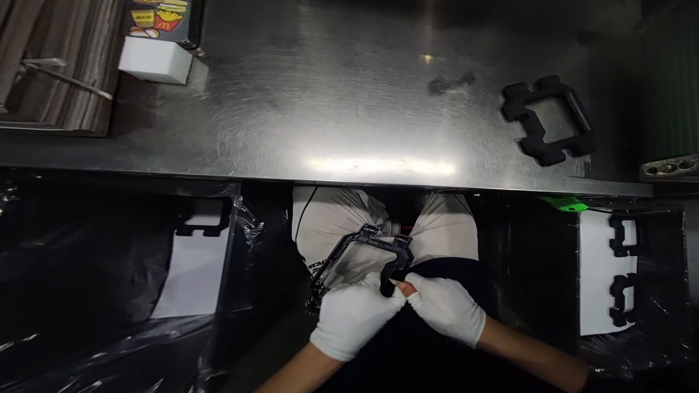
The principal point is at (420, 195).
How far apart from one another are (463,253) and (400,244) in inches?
7.23

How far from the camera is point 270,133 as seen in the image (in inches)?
10.00

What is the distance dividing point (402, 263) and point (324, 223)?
0.641 feet

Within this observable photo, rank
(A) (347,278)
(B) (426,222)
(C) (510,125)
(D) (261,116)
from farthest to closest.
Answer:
(B) (426,222), (A) (347,278), (C) (510,125), (D) (261,116)

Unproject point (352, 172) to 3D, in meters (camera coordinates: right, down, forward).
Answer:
(-0.101, -0.045, 0.264)

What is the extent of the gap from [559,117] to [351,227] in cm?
50.1

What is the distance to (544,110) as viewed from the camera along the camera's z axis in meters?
0.326

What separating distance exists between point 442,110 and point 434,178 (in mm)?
147

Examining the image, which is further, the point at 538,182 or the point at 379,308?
the point at 538,182

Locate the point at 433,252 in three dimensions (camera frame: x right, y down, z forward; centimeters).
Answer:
(3.0, 17.8, 42.1)

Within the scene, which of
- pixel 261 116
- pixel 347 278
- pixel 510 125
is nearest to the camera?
pixel 261 116

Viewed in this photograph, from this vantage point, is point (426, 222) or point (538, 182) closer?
point (538, 182)

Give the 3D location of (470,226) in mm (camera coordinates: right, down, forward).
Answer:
(135, 112, 488)

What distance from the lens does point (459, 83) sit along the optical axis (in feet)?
0.975

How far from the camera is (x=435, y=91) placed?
291mm

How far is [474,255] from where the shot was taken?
0.452m

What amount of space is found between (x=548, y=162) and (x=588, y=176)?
9.4cm

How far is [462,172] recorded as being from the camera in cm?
28.5

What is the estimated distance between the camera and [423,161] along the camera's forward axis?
0.278m

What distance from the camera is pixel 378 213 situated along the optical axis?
569 mm

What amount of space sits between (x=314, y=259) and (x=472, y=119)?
0.475 m

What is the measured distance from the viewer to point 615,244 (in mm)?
561
